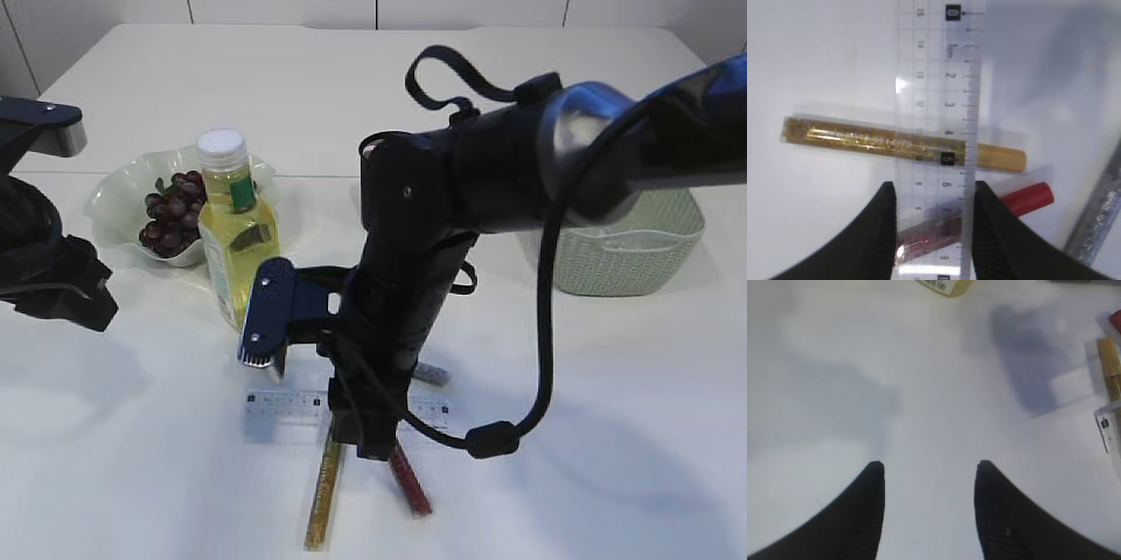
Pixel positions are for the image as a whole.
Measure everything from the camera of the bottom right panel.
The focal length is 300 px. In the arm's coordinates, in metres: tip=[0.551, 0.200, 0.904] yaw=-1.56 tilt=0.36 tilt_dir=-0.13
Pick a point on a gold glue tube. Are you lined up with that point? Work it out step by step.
Gold glue tube: pixel (1110, 362)
Where the gripper would land: (918, 438)
Gap right in the picture ~ 0.161 m
Gap up in the picture ~ 0.064 m
Picture right, in the arm's axes = (cos(yaw), sin(yaw)) = (cos(-1.56), sin(-1.56)) = (0.011, -1.000)
Picture up, in the arm's axes = (-sin(yaw), cos(yaw)) = (1.000, 0.011)
Move = gap right * picture right + gap up * picture up = 0.161 * (0.011, -1.000) + 0.064 * (1.000, 0.011) = (0.066, -0.160) m
Target = tip + move = (0.551, 0.200) + (0.066, -0.160) = (0.617, 0.040) m
Distance to move = sqrt(0.066**2 + (-0.160)**2) = 0.173 m
Lined up (within 0.02 m)? 0.173 >= 0.02, so no
